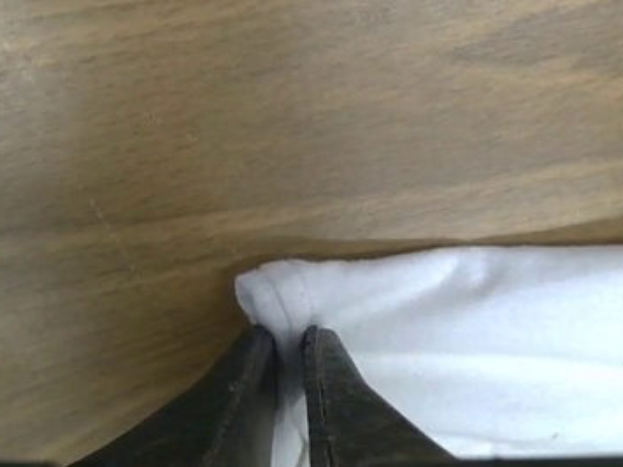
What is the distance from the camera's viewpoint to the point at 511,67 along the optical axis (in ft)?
0.484

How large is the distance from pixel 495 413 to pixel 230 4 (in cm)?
11.2

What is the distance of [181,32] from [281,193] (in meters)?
0.037

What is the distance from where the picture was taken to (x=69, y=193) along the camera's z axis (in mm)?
133

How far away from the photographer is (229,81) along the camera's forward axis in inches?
5.28

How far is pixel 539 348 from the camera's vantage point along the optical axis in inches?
6.47

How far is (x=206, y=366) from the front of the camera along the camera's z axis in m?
0.151

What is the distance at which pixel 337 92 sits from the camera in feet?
0.459

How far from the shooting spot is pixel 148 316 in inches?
5.69

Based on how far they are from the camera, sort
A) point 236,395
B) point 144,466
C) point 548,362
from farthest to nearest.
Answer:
point 548,362, point 236,395, point 144,466

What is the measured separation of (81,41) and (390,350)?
0.299ft

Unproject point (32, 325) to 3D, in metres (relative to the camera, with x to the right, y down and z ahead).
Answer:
(-0.057, 0.019, 0.139)

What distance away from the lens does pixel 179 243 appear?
0.464 feet

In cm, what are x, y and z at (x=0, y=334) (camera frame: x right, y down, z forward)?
(-6.3, 2.0, 13.8)

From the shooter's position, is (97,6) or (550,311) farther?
(550,311)

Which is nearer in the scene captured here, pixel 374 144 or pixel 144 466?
pixel 144 466

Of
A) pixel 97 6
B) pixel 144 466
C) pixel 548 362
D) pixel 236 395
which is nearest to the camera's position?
pixel 144 466

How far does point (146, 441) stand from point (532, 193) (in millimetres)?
109

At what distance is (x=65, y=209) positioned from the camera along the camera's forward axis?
134mm

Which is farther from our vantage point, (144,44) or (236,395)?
(144,44)

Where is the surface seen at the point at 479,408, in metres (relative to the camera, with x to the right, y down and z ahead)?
(0.041, 0.043, 0.165)

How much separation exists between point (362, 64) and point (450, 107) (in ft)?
0.072

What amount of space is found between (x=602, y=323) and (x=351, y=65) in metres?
0.088
